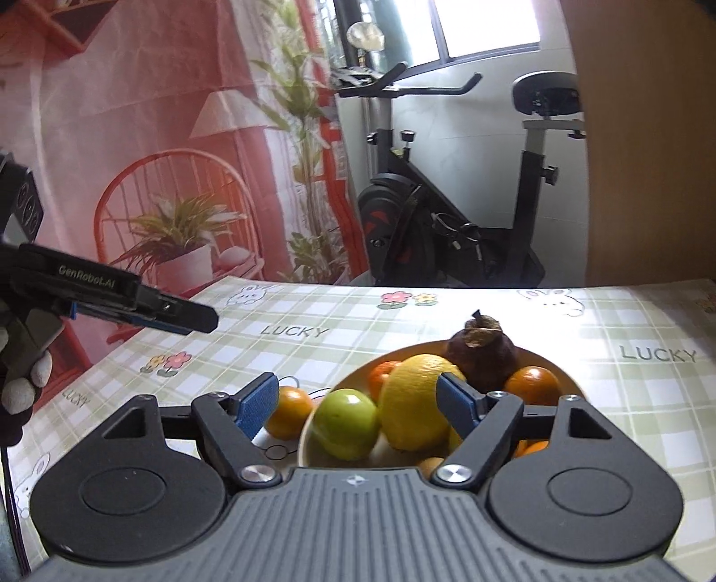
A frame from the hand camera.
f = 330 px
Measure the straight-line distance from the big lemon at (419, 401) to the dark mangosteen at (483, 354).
60 mm

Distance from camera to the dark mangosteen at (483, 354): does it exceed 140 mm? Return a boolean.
true

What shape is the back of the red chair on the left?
It is a rounded arch.

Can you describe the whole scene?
A gripper reaches over a table with a checked cloth, where a round dish of colourful fruit sits. Behind it are an exercise bike by a window and a reddish backdrop showing a chair and plants. Part of another robotic arm comes in from the left.

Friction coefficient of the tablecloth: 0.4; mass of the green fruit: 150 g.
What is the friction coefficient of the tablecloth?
0.4

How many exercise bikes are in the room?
There is one exercise bike.

